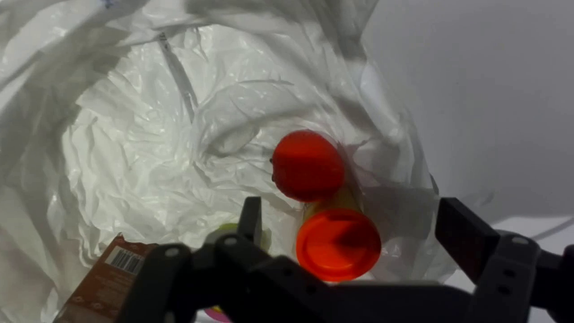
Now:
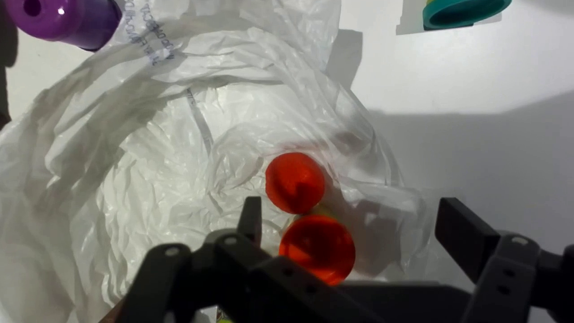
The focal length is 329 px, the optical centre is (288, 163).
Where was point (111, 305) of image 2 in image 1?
[88, 267]
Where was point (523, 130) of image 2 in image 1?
[556, 17]
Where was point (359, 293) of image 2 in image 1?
on the gripper
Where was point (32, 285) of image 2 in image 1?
out of view
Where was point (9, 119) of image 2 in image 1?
out of view
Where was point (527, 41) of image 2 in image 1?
out of view
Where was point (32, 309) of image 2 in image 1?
out of view
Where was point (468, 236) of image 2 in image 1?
on the gripper
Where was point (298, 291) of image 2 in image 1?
on the gripper
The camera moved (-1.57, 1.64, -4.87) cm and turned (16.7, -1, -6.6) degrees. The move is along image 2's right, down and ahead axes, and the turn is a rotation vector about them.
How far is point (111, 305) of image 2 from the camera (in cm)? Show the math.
Match in image 1: (88, 267)
Lens distortion: small
Corrected for the turn = (88, 267) rotated by (-16.7, 1, 6.6) degrees = (51, 356)
Shift in x = 51 − 111 = -60 px
Pixels from centre = 51 − 288 = -237 px
Depth = (focal length × move right − pixels from centre × move ahead) / shift = (329 × (-1.57) − (-237) × (-4.87)) / (-60) = (-516.53 − 1154.19) / (-60) = -1670.72 / (-60) = 27.8 cm
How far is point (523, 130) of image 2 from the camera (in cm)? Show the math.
Match in image 1: (556, 17)
Lens distortion: small
Corrected for the turn = (556, 17) rotated by (-16.7, 1, 6.6) degrees = (556, 149)
Shift in x = 556 − 523 = 33 px
Pixels from centre = 556 − 288 = 268 px
Depth = (focal length × move right − pixels from centre × move ahead) / shift = (329 × (-1.57) − 268 × (-4.87)) / 33 = (-516.53 − (-1305.16)) / 33 = 788.63 / 33 = 23.9 cm
